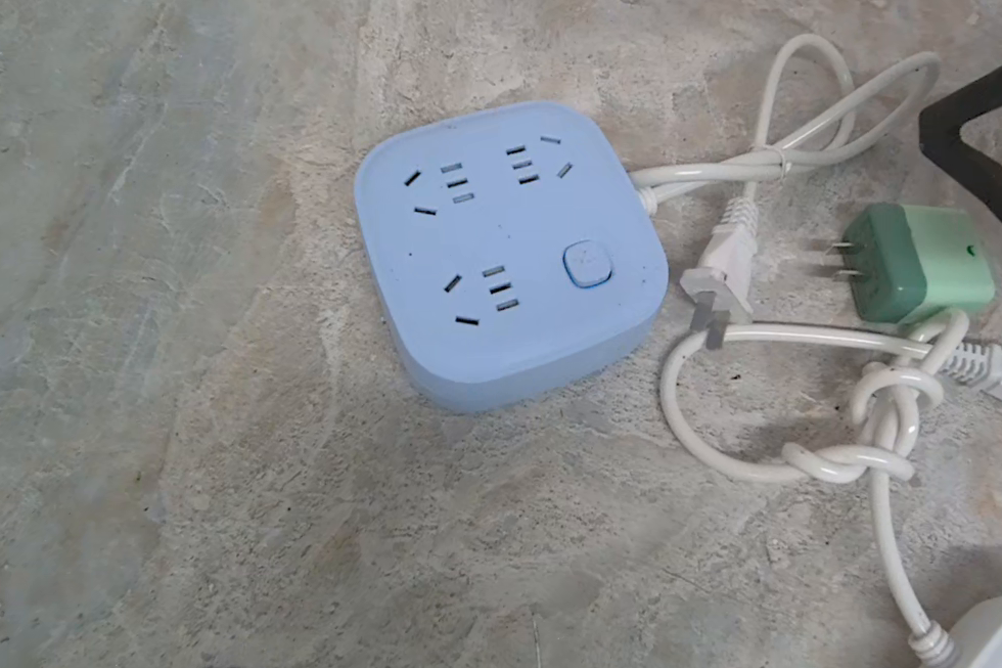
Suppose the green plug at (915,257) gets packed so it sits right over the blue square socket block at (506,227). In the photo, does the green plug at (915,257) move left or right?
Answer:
Left
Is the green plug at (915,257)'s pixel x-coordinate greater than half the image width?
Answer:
Yes
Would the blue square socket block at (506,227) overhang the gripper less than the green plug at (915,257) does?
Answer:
No
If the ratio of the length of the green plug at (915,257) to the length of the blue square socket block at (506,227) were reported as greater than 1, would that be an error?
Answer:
Yes
